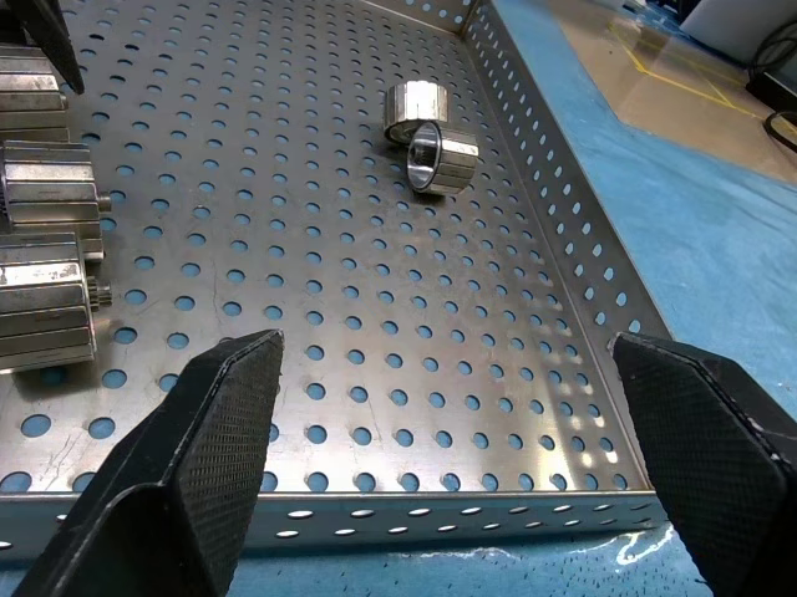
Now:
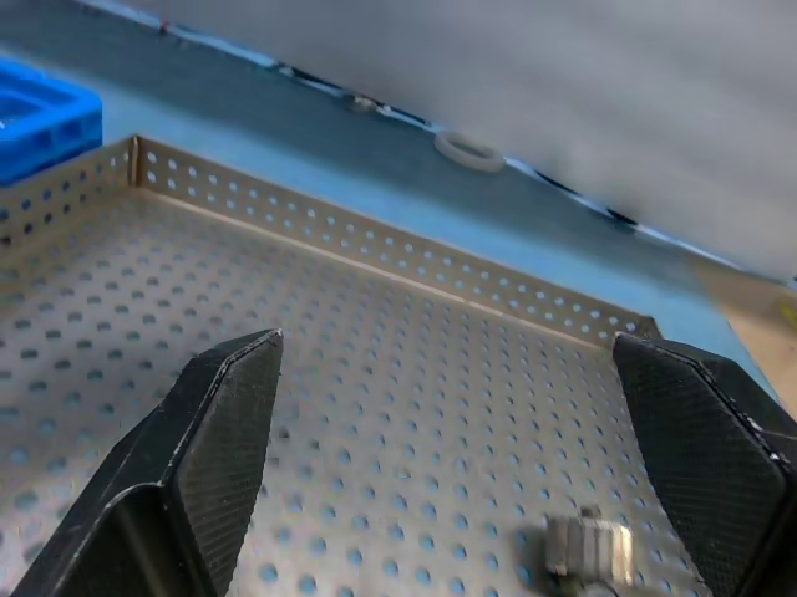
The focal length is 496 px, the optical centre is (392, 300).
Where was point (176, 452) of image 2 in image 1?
on the gripper
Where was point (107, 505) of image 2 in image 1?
on the gripper
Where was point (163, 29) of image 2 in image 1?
out of view
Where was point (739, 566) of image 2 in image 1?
on the gripper
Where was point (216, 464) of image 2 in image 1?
on the gripper
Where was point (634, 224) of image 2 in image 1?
out of view
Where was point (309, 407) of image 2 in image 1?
[154, 39]
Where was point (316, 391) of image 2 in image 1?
[159, 29]
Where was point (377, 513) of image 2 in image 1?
[236, 112]
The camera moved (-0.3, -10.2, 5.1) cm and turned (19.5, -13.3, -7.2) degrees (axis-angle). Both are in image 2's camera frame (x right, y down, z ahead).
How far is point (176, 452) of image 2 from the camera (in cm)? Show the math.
Same point in image 1: it moves with the camera, so can't triangulate
Depth by eye ≈ 6.1 cm
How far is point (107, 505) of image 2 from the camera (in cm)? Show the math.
Same point in image 1: it moves with the camera, so can't triangulate
Depth by eye ≈ 5.5 cm
